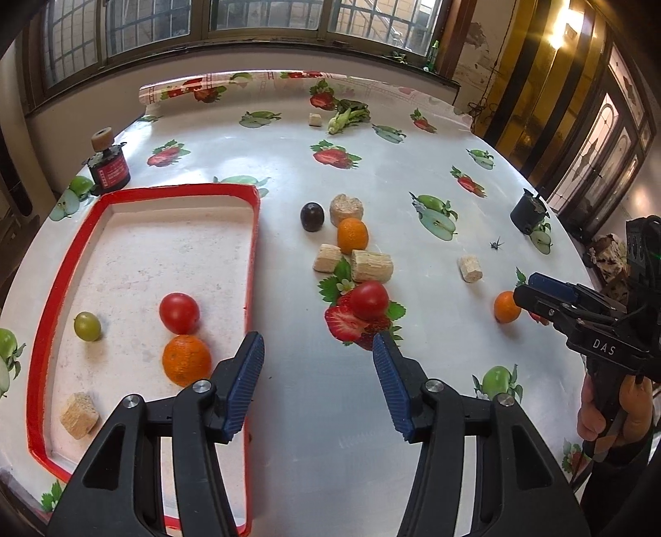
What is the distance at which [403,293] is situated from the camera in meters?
0.236

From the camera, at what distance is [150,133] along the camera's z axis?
0.368 m

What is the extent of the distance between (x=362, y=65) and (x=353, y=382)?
4.476ft

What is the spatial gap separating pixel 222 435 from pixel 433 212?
0.347m

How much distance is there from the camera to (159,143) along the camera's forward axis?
349mm

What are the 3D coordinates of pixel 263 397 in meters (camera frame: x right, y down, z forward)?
(-0.039, 0.091, 0.165)

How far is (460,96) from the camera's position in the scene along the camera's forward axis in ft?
3.401

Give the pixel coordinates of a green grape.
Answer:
[87,326]

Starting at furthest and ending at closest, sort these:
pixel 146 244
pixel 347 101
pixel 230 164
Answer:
pixel 347 101 > pixel 230 164 > pixel 146 244

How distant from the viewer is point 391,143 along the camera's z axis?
0.436 m

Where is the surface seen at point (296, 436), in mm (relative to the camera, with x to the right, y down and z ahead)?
(-15, 116, 151)

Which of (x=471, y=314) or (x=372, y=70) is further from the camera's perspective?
(x=372, y=70)

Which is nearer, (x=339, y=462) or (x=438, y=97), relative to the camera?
(x=339, y=462)

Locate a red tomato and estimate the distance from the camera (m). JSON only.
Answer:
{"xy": [179, 313], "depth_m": 0.163}

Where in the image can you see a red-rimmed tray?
(249, 255)

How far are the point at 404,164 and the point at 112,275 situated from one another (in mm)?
446

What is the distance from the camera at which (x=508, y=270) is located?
283mm

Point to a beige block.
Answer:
(79, 414)

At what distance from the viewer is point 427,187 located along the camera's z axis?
0.359 meters

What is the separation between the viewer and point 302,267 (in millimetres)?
235

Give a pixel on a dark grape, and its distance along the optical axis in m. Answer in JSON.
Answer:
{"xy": [312, 216], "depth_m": 0.250}

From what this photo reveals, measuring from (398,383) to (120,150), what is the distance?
1.317 feet
